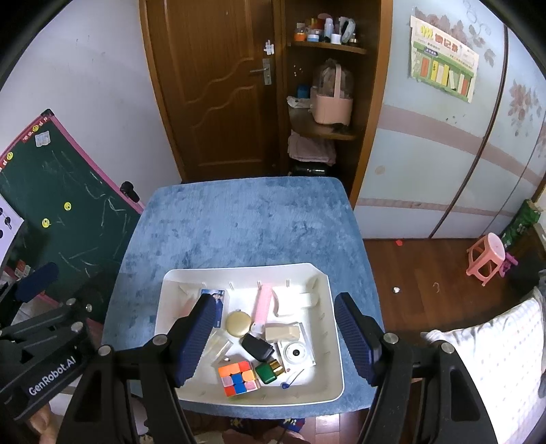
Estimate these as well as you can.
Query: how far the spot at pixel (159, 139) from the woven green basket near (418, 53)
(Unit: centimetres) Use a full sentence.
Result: I can't spot any woven green basket.
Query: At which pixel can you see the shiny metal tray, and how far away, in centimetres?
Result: I don't see a shiny metal tray.
Query: Range to the spot at pixel (401, 299)? (Unit: centimetres) Use a full sentence.
Result: The distance from the camera to the spot at pixel (401, 299) comes out to 102.3 centimetres.
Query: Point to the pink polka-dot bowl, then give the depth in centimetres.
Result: I can't spot any pink polka-dot bowl.
Query: Point to the blue-covered table.
Result: (246, 225)
